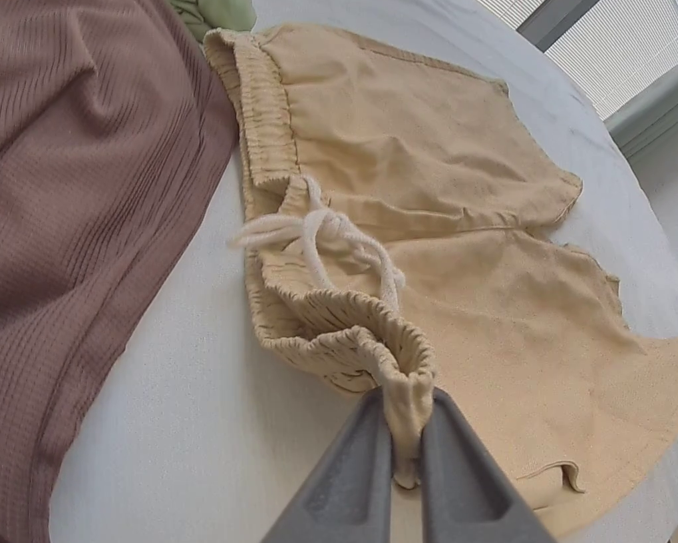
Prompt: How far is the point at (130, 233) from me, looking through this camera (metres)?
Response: 0.151m

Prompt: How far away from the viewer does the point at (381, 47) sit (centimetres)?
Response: 33.2cm

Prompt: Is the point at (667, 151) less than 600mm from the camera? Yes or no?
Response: no

